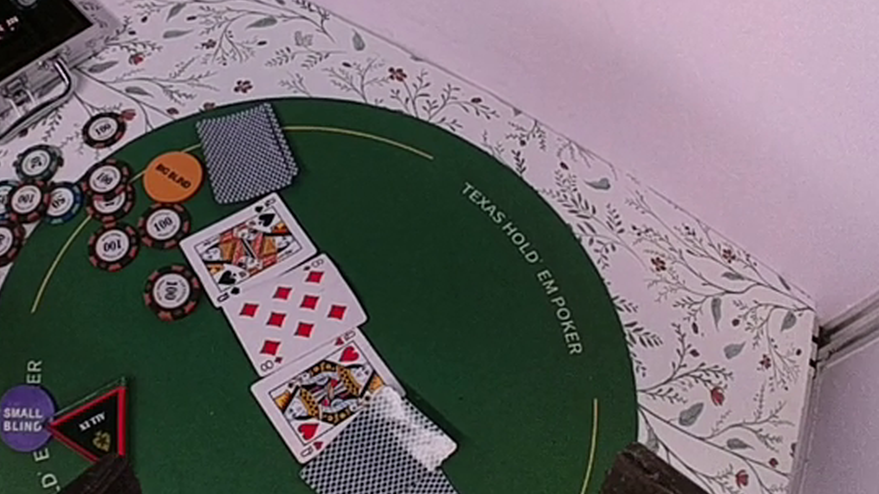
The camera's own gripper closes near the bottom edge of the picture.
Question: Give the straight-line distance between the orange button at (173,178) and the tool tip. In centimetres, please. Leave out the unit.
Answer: 37.0

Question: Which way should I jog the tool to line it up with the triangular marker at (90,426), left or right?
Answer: left

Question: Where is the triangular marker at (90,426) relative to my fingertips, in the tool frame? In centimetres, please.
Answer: left by 18.0, down by 17.6, forward by 15.9

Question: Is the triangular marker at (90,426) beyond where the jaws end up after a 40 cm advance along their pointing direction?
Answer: no

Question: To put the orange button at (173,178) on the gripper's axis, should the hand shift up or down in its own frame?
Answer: down

